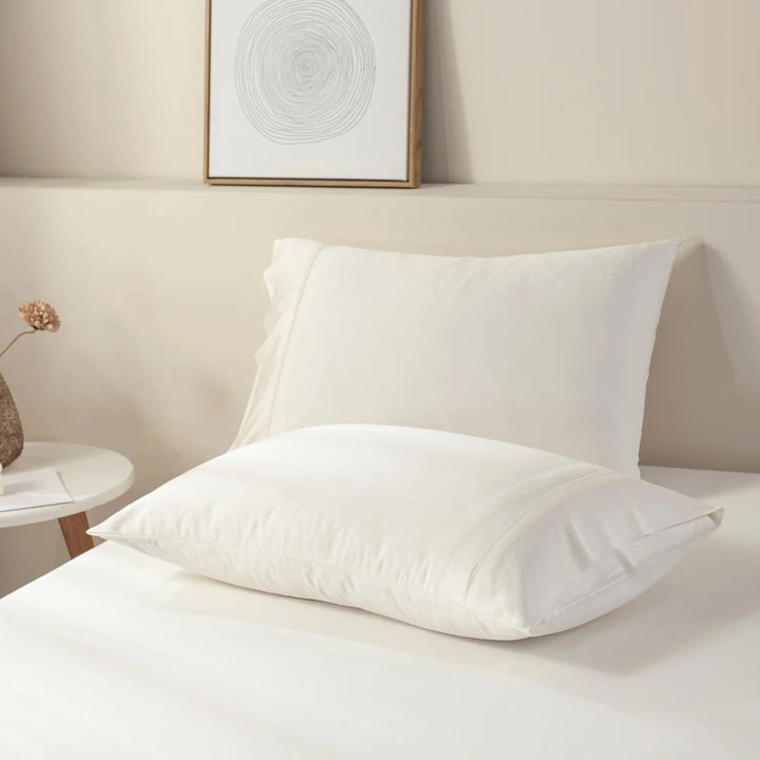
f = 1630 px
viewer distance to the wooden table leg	8.4 ft
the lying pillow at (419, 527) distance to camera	6.1 ft
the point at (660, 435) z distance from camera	7.9 ft
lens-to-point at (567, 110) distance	8.2 ft
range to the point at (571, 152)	8.3 ft
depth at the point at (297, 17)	8.6 ft
